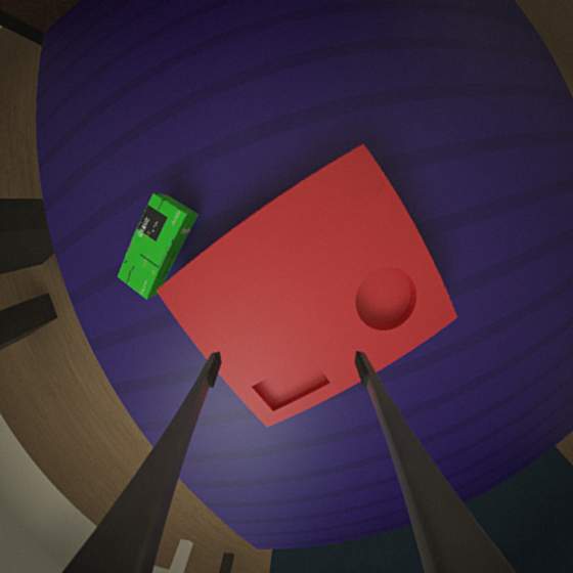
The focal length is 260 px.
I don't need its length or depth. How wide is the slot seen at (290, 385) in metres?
0.026m
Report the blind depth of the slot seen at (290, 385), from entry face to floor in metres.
0.007m
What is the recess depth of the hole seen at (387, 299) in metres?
0.010m
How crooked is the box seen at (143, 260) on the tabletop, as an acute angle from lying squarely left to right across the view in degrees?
57 degrees
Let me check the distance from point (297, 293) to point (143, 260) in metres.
0.108m
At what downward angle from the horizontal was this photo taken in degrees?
77 degrees
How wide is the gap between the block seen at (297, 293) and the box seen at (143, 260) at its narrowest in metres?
0.009m
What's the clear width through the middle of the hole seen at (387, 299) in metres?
0.039m
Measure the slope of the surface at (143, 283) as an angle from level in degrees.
0 degrees
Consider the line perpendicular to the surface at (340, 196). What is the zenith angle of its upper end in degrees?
0 degrees
